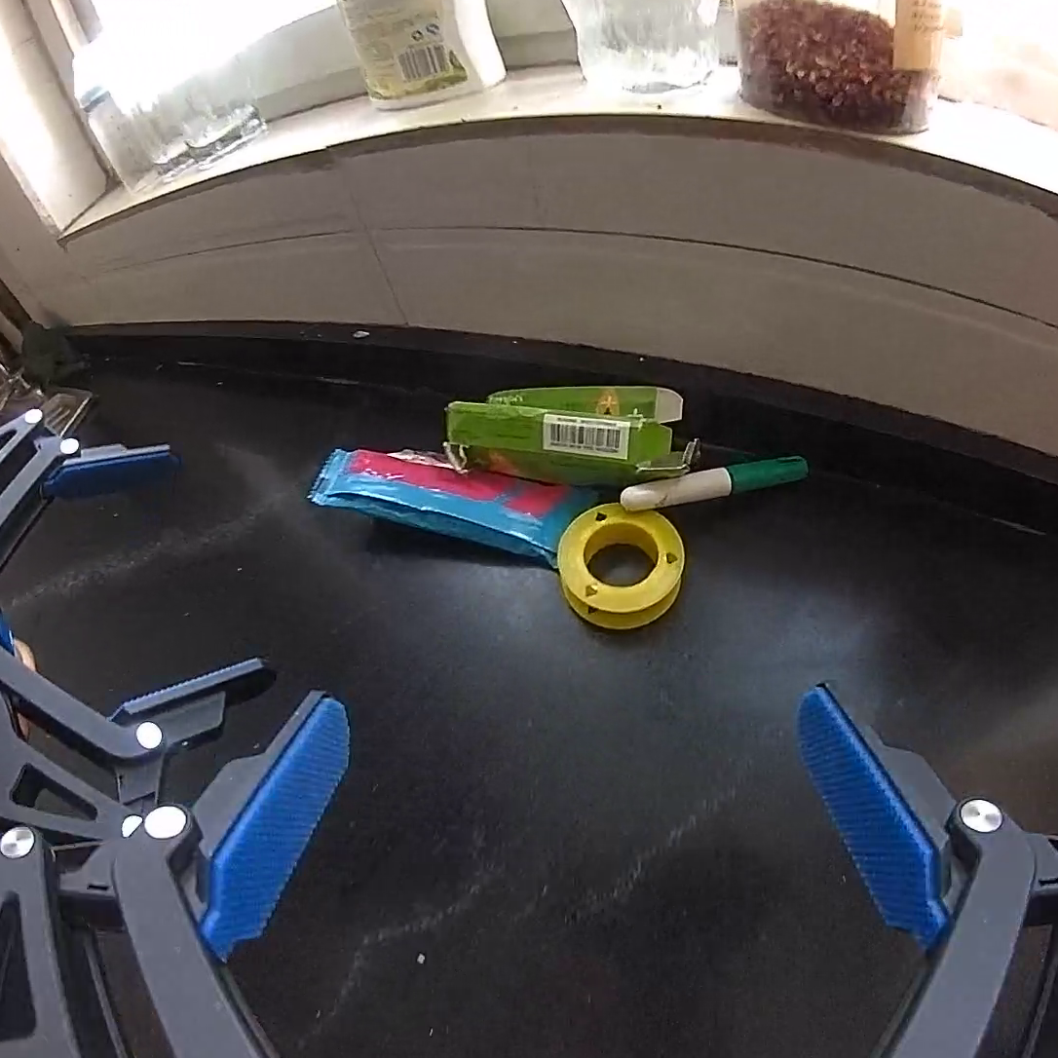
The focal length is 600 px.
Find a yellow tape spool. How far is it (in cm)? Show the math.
Location: (608, 605)
Edges: (558, 555), (680, 579)
Size in the image = √((680 - 558)² + (579 - 555)²) = 124 px
Physical size ≈ 5.4 cm
Depth = focal length × physical size / size in the image = 600 × 5.4 / 124 = 26.1 cm
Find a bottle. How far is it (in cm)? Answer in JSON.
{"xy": [429, 52], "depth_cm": 20.9}
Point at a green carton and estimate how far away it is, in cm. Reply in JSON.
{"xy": [597, 434], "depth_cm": 26.1}
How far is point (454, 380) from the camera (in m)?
0.347
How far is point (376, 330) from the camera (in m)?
0.351
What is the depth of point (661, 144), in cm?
19.4
